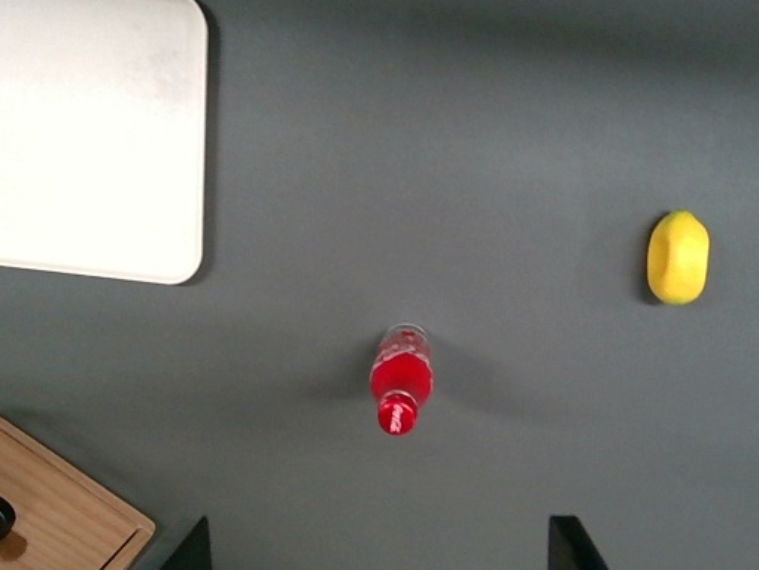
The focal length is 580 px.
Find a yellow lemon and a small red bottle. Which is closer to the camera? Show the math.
Yellow lemon: at (677, 255), depth ~ 51.7 cm
Small red bottle: at (403, 381), depth ~ 45.2 cm
Compare the depths: 45.2 < 51.7
Closer: small red bottle
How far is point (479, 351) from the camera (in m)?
0.594
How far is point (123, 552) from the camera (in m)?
0.587
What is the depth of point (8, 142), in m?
0.555
